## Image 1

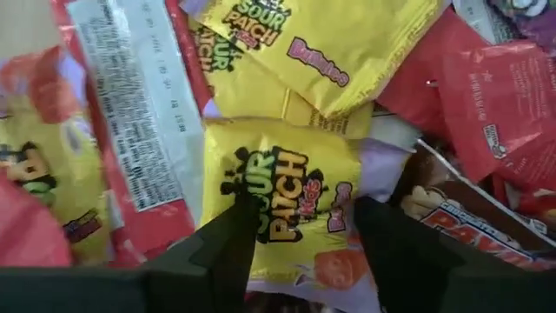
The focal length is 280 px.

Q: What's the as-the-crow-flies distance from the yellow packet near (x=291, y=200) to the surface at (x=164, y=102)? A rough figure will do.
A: About 6 cm, straight-line.
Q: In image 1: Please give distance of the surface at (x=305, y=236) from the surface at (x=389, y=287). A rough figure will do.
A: 3 cm
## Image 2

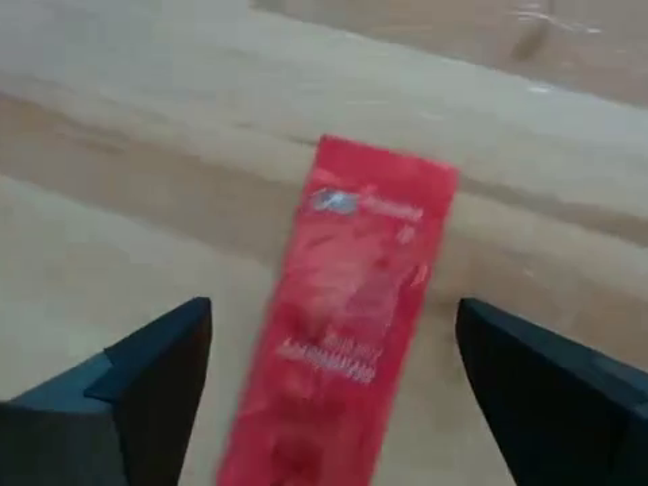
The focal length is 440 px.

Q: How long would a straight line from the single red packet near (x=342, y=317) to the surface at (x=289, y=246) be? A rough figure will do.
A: 3 cm or so.
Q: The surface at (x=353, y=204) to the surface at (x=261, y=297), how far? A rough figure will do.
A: Best guess: 4 cm.
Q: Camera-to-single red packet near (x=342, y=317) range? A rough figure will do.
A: The depth is 14 cm.
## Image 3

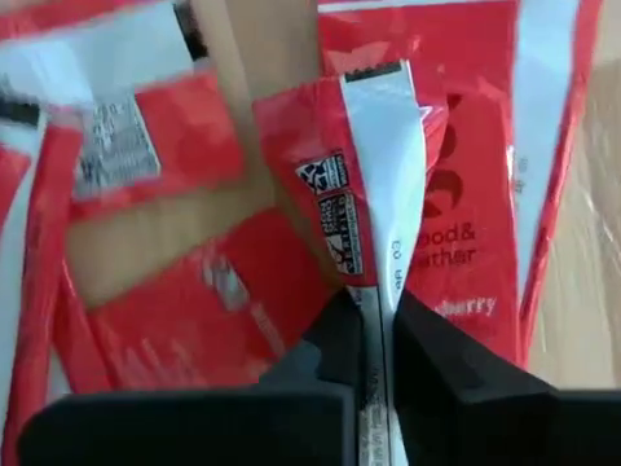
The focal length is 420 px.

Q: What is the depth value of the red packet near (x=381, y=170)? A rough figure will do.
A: About 9 cm.
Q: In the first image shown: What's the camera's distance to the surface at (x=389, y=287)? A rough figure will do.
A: Around 8 cm.
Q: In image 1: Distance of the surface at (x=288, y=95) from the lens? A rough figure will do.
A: It's roughly 11 cm from the lens.
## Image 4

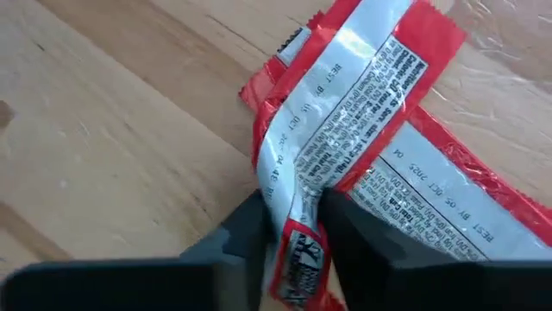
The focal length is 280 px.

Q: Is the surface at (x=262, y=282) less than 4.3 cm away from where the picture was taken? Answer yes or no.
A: no
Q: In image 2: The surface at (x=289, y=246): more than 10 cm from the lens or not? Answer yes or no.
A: yes
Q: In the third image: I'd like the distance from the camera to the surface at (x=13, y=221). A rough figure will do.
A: It's about 10 cm away.
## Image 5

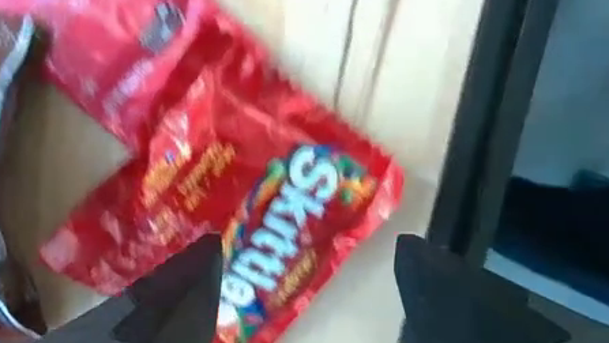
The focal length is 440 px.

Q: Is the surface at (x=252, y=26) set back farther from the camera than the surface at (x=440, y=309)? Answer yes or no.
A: yes
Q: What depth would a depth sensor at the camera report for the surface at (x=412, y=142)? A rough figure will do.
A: I'd say 13 cm.
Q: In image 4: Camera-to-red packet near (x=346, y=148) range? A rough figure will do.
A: 9 cm, roughly.
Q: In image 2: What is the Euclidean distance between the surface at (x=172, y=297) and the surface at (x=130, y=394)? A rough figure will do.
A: Roughly 9 cm in a straight line.
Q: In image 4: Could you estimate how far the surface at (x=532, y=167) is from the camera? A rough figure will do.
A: Its depth is about 10 cm.
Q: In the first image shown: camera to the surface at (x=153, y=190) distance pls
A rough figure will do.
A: Maybe 11 cm.
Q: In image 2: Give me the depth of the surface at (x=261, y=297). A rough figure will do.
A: 15 cm from the camera.
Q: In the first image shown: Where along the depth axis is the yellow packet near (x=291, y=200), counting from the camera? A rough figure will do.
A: Roughly 10 cm from the viewpoint.
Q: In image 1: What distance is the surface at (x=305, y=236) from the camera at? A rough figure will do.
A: It's about 10 cm away.
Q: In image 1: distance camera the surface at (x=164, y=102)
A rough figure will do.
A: It's roughly 11 cm from the lens.
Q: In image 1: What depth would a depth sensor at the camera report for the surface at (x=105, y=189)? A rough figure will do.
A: Roughly 11 cm from the viewpoint.
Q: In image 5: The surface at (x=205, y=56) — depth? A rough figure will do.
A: Estimated at 12 cm.
